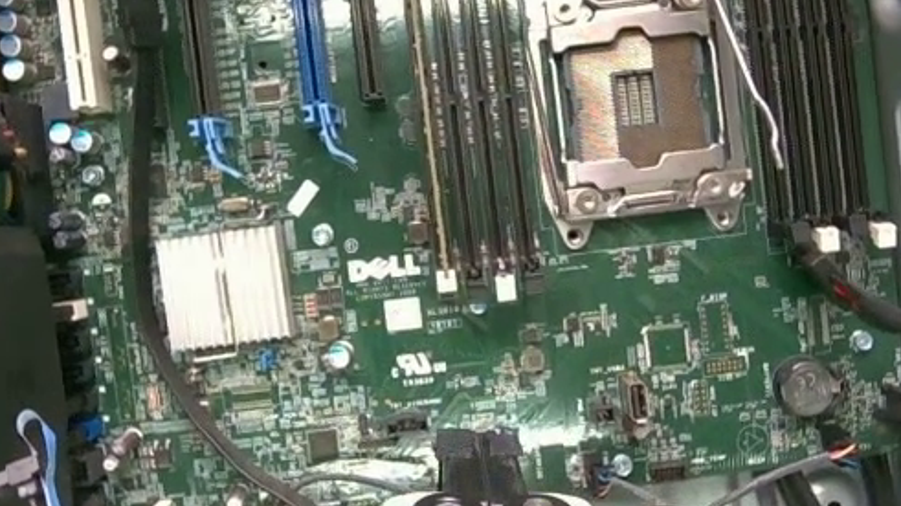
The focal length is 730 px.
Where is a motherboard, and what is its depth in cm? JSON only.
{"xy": [516, 96], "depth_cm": 26.6}
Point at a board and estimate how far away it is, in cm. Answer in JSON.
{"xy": [692, 310], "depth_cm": 27.0}
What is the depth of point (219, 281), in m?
0.261
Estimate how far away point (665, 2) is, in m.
0.265
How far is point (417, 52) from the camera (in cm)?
26.3
